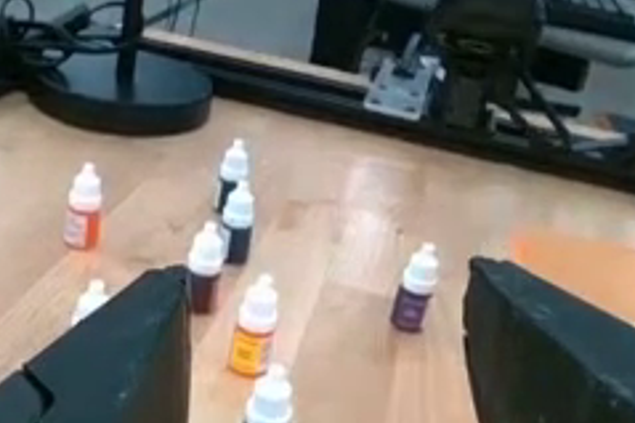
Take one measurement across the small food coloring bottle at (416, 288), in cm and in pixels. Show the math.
Real span ≈ 4.9 cm
Endpoints: (401, 330), (432, 245)
Span in the image = √((432 - 401)² + (330 - 245)²) = 90 px
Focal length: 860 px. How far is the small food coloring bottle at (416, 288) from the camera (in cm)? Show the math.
Depth = focal length · real span / span in the image = 860 · 4.9 / 90 = 46.8 cm
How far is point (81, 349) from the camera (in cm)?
7.9
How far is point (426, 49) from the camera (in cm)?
84.3
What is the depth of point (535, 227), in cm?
62.6
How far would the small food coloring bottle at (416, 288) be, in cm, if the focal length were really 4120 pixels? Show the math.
Depth = focal length · real span / span in the image = 4120 · 4.9 / 90 = 224.3 cm
